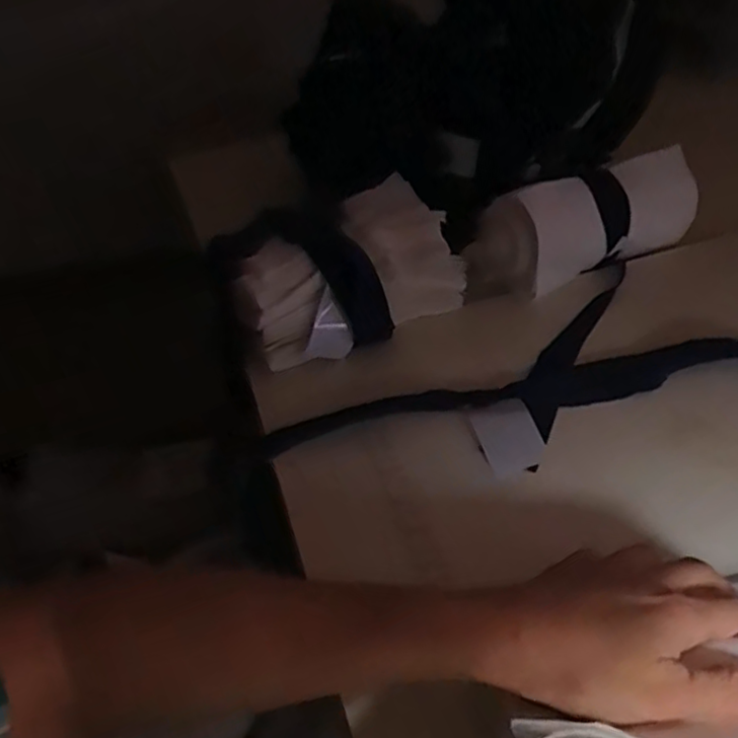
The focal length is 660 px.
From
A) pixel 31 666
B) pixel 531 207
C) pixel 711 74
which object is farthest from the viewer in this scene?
pixel 711 74

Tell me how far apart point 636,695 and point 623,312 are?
1.193 feet

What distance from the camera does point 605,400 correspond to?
49.6cm

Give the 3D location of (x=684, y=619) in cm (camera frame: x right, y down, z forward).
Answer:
(13.9, 11.1, 29.0)

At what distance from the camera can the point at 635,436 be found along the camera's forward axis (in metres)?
0.469

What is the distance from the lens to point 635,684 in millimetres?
268

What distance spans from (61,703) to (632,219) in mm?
552

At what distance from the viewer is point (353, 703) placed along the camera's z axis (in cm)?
34.7

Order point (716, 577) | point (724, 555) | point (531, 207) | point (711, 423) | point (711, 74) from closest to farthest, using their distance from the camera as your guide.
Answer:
point (716, 577) < point (724, 555) < point (711, 423) < point (531, 207) < point (711, 74)

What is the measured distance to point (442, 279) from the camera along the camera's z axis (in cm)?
55.4

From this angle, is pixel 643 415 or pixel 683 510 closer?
pixel 683 510

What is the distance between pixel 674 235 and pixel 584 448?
28.5 cm

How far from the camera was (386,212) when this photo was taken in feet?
1.824

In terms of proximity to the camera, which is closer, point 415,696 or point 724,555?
point 415,696

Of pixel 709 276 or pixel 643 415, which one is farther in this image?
pixel 709 276

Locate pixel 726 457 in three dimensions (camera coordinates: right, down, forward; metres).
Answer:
(0.246, 0.061, 0.452)

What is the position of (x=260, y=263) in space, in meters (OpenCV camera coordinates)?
(-0.087, -0.084, 0.523)

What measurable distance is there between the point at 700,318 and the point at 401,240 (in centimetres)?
26.7

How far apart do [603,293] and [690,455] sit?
7.24 inches

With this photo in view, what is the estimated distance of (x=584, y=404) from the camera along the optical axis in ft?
1.624

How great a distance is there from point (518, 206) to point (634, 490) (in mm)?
256

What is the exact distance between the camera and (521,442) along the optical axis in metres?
0.464

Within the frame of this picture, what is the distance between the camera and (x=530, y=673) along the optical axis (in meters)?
0.271
